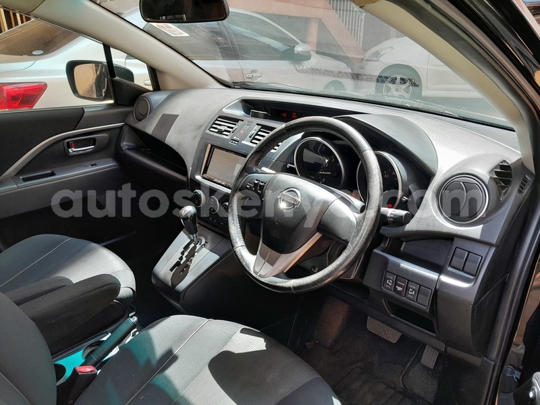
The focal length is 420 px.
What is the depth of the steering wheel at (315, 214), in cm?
89.4
